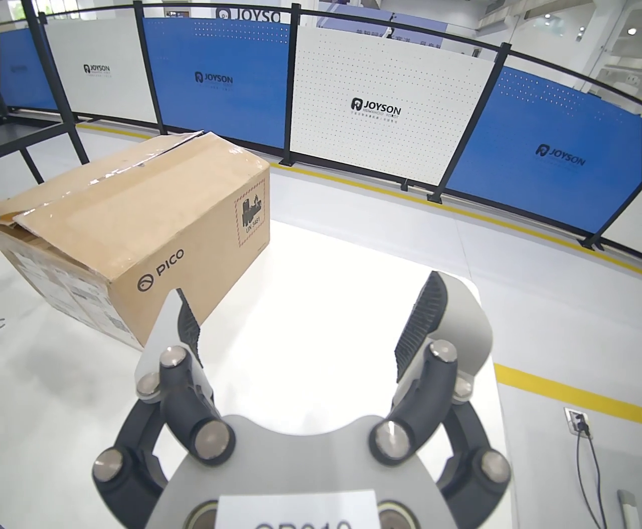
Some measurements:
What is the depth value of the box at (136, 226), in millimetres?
~241 mm
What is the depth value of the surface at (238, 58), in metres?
~1.944 m
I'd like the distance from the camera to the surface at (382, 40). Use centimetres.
~162.9 cm
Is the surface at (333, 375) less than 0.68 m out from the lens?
Yes
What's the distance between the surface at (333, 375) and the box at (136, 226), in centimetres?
~29.6 cm
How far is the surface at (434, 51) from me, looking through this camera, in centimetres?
~159.1 cm
